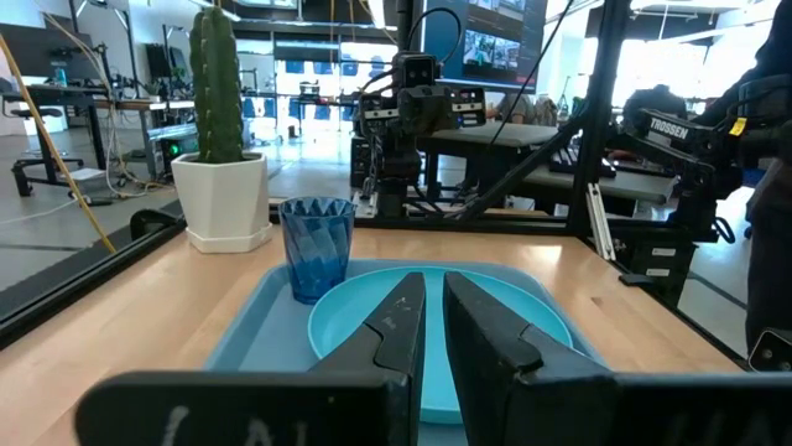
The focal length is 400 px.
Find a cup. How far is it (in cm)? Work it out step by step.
Position in the image: (319, 224)
Opposite edges: (286, 250), (349, 250)
Size in pixels = 349 - 286 = 63 px
Real size: about 7.1 cm
Distance from the camera = focal length * real size / size in pixels = 400 * 7.1 / 63 = 45.1 cm
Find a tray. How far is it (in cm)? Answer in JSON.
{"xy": [265, 346], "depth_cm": 38.9}
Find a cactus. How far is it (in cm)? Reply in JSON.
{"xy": [213, 43], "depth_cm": 55.3}
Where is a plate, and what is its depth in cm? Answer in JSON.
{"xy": [350, 301], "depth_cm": 43.4}
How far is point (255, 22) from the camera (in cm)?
504.2
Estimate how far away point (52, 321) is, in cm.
41.7
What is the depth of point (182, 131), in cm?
478.6
